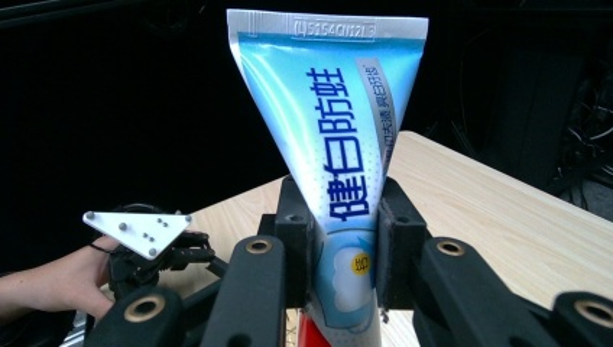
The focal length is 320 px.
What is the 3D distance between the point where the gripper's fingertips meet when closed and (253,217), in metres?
0.401

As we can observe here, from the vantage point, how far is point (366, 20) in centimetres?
9.3

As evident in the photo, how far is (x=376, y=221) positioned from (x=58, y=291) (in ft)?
1.187

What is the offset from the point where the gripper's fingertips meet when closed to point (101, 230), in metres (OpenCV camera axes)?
(-0.187, 0.043, 0.160)

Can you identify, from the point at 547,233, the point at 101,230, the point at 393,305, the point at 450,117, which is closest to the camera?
the point at 393,305

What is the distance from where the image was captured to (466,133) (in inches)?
55.18

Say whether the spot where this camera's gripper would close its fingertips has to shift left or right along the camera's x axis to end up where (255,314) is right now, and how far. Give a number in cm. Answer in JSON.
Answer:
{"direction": "left", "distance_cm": 1.7}

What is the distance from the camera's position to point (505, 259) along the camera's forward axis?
35.9 cm

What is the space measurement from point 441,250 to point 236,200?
501 mm

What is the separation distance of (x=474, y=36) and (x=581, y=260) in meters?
1.122

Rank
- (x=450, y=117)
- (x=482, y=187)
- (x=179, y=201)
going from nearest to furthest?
(x=482, y=187), (x=179, y=201), (x=450, y=117)

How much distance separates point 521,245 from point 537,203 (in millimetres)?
90

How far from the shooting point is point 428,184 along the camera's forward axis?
49.6 cm

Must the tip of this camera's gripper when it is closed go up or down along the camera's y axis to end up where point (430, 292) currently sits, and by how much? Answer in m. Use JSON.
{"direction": "down", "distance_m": 0.020}

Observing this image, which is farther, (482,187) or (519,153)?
(519,153)

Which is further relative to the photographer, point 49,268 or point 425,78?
point 425,78

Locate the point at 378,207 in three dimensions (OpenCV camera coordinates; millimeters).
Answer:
(20, 9, 86)

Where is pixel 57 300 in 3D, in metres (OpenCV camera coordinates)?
(-0.247, 0.126, 0.310)

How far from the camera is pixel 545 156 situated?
1.202 meters

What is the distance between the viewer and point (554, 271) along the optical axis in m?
0.336

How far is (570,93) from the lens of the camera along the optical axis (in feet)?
3.497

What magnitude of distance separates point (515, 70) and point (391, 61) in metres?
1.353

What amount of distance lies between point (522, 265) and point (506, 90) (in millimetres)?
1105

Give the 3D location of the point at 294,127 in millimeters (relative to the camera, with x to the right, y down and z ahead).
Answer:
(-3, -13, 87)

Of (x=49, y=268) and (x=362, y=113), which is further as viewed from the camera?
(x=49, y=268)

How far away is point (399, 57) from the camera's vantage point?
97 millimetres

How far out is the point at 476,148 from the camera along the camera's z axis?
140.5 cm
